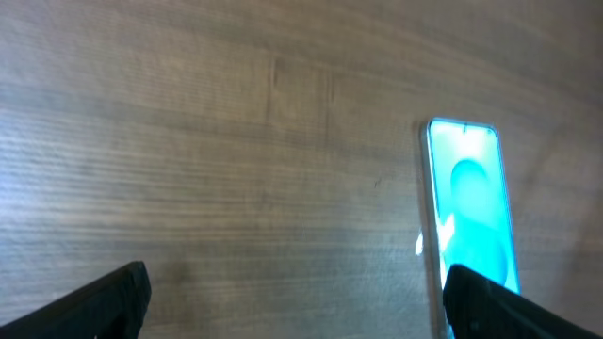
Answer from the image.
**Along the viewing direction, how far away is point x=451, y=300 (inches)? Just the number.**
3.6

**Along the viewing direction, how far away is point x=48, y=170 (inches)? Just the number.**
4.6

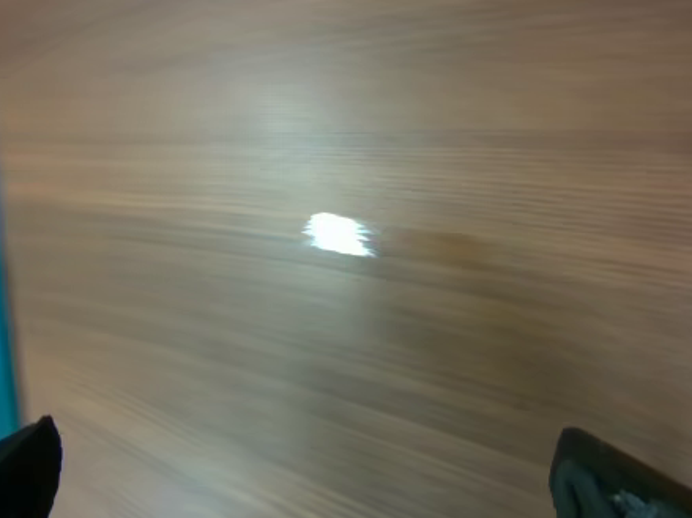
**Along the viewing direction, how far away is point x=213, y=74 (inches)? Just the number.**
12.6

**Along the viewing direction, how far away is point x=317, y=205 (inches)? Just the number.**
10.9

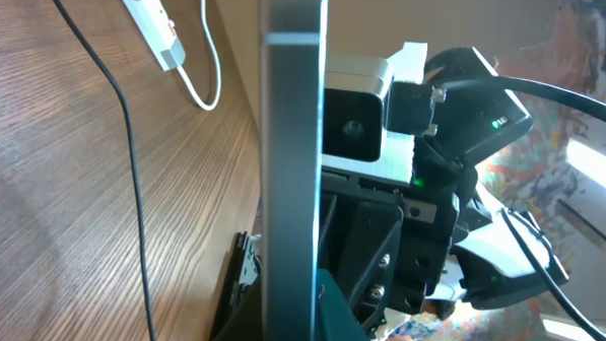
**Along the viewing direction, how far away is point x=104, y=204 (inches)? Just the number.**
12.1

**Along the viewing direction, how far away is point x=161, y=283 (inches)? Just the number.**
14.7

